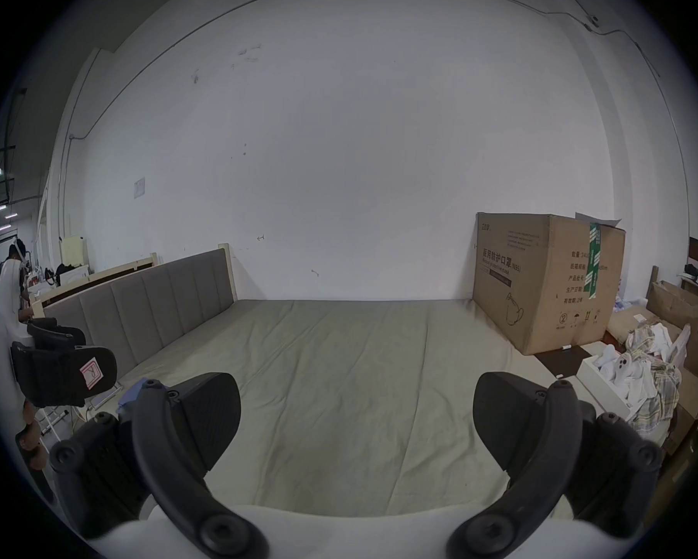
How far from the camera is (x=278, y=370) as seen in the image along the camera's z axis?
2.176ft

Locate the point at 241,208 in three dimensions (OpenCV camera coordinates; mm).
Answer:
(-674, -441, 1227)

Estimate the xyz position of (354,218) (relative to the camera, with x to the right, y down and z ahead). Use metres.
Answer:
(0.032, -0.330, 1.158)

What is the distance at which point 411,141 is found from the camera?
0.996m

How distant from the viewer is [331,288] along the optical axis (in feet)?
4.200

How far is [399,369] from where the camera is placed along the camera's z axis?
644 mm

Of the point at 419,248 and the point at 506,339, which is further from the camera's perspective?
the point at 419,248

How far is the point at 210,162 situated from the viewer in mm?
1167

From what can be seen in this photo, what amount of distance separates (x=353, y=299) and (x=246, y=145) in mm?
1177

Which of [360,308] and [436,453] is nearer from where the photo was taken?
[436,453]

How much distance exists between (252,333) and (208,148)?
1285mm

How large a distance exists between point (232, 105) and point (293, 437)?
179.4cm

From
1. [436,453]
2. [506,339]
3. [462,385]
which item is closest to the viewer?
[436,453]

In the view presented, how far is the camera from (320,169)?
1.108 meters

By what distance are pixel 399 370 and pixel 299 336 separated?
437 millimetres

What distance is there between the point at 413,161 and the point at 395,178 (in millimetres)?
140

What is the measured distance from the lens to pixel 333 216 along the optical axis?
1171 mm

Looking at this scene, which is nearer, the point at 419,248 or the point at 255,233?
the point at 419,248

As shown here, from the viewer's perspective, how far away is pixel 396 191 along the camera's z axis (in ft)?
3.571

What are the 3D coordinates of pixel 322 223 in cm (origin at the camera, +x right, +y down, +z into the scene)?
(-14.6, -30.9, 119.0)

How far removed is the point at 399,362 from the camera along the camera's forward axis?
679 mm

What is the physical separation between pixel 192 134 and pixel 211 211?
2.210 feet

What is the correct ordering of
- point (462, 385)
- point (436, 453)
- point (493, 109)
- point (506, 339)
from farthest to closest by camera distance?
point (493, 109)
point (506, 339)
point (462, 385)
point (436, 453)
